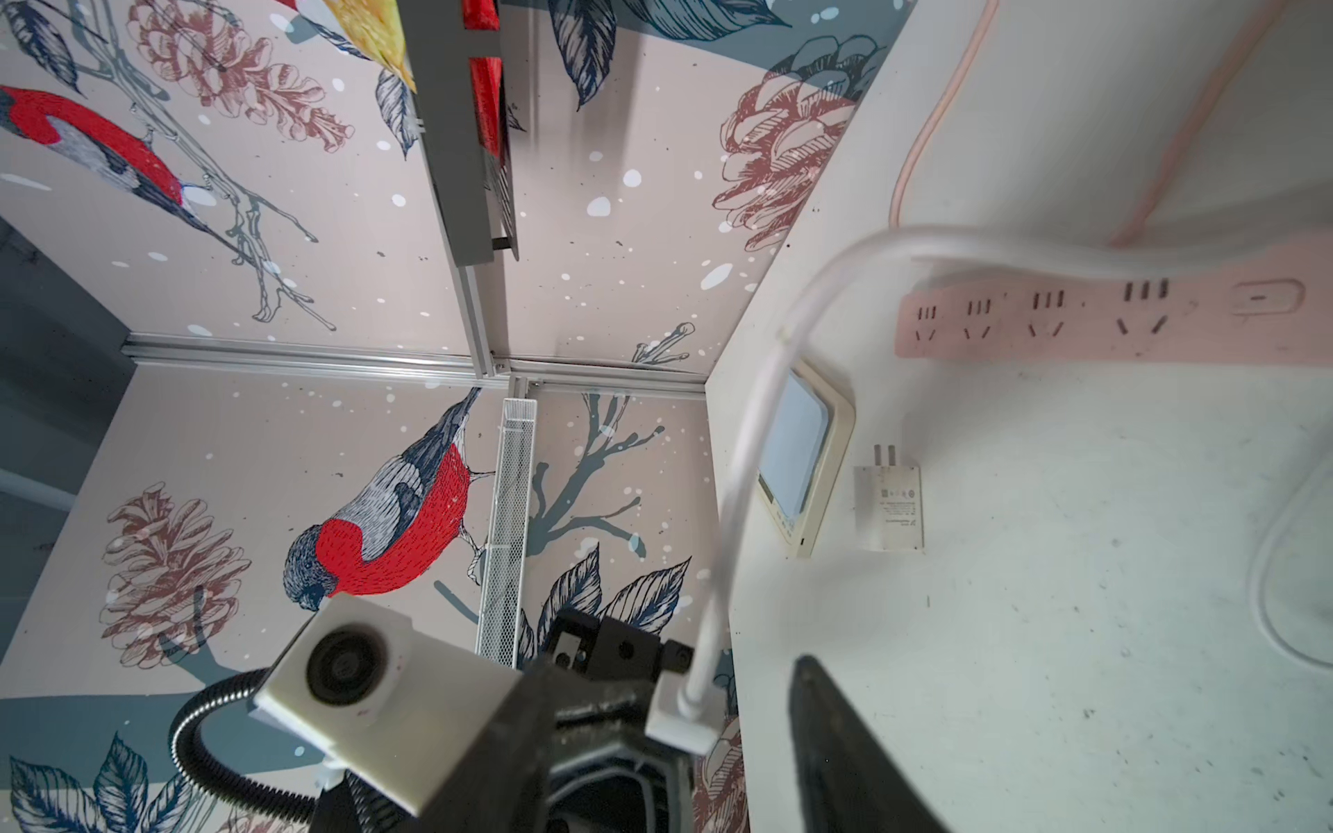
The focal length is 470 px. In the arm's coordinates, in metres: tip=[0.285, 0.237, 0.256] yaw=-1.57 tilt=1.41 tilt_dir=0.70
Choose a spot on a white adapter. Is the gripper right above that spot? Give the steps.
White adapter: at (889, 505)
Spot straight below the gripper: right of the image
Gap right in the image ~ -0.195 m
Gap up in the image ~ 0.085 m
Image right, in the arm's axes = (cos(yaw), sin(yaw)) = (cos(-1.57), sin(-1.57)) = (0.001, -1.000)
Image up, in the arm's axes = (-sin(yaw), cos(yaw)) = (1.000, 0.001)
Move = gap right * image right + gap up * image up = -0.195 * (0.001, -1.000) + 0.085 * (1.000, 0.001) = (0.085, 0.195) m
Target = tip + move = (0.285, 0.237) + (0.085, 0.195) = (0.370, 0.432) m
Distance to move = sqrt(0.085**2 + 0.195**2) = 0.213 m
Lined up (within 0.02 m)? 0.213 >= 0.02, so no
